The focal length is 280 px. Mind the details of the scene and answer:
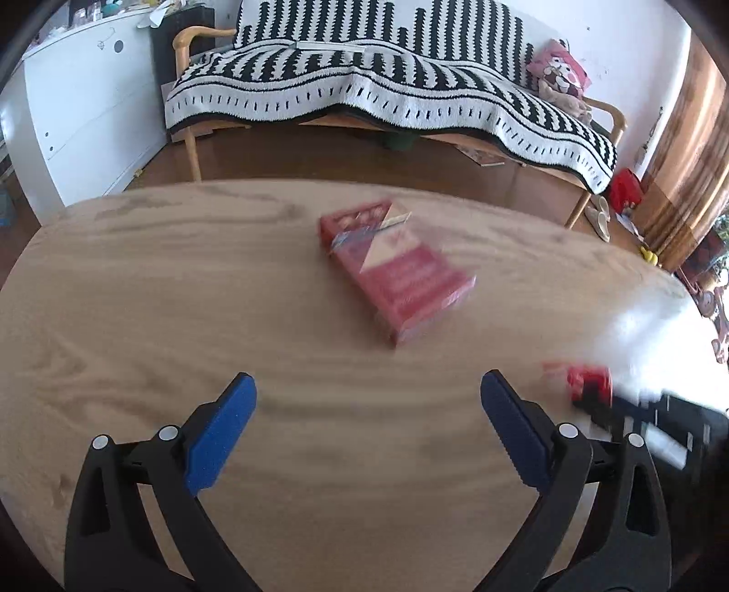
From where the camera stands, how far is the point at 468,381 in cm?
14.2

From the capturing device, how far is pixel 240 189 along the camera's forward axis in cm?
21.2

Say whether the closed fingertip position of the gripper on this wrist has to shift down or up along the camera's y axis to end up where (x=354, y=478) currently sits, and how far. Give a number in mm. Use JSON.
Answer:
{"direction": "down", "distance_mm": 49}

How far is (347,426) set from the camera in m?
0.122

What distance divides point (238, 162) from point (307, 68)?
61.4cm

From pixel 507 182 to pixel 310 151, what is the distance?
38.05 inches

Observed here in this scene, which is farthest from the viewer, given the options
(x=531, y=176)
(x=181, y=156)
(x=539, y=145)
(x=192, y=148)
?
(x=531, y=176)

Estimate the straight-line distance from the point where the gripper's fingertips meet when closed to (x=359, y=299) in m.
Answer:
0.046

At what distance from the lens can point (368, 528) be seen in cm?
9.4

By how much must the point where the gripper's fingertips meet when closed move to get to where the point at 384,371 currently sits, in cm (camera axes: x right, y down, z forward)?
(1.0, 0.4, 1.0)

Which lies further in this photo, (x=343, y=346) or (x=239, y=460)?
(x=343, y=346)

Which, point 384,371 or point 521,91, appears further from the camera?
point 521,91

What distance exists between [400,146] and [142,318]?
4.134 feet

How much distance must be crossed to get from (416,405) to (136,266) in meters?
0.213

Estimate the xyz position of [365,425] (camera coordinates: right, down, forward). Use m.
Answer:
(0.000, 0.062, 0.124)

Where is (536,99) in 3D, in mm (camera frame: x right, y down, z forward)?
(602, -686, 660)

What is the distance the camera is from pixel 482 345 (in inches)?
6.12

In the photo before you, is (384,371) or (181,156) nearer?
(384,371)

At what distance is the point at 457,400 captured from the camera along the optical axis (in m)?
0.135

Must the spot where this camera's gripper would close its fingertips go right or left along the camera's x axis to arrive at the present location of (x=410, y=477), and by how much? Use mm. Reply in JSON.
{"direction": "right", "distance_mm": 22}

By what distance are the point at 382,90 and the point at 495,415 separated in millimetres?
786

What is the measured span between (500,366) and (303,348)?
4.49 inches

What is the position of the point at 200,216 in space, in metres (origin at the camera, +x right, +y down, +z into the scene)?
(-0.132, -0.063, 0.190)

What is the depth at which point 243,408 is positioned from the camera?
0.308 feet

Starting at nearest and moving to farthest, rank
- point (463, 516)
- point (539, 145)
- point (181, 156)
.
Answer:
1. point (463, 516)
2. point (539, 145)
3. point (181, 156)

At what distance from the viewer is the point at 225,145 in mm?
1104

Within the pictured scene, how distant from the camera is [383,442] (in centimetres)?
12.0
